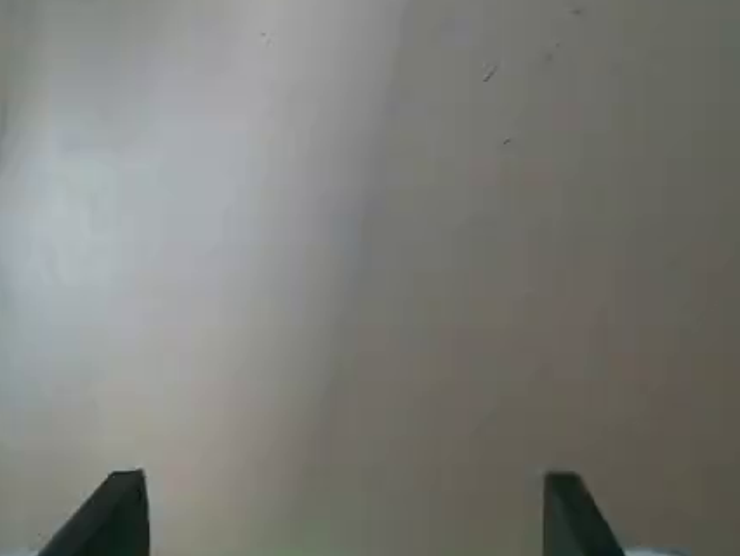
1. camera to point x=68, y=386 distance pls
Somewhere near 0.651 m.
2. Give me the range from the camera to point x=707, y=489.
About 0.612 m from the camera.
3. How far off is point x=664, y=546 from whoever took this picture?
Point x=664, y=546 sits about 0.630 m away.
